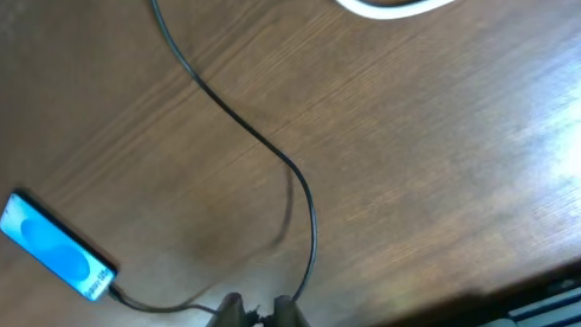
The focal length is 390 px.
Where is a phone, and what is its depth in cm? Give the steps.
Position in the image: (27, 224)
Endpoints: (6, 205), (106, 288)
Span in pixels = sqrt((106 - 6)**2 + (288 - 205)**2) = 130 px
Physical span ~ 15.9 cm
Distance from the camera = focal length * physical span / span in pixels = 390 * 15.9 / 130 = 47.7 cm
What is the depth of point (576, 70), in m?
0.271
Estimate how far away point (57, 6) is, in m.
0.355
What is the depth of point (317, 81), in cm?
32.0
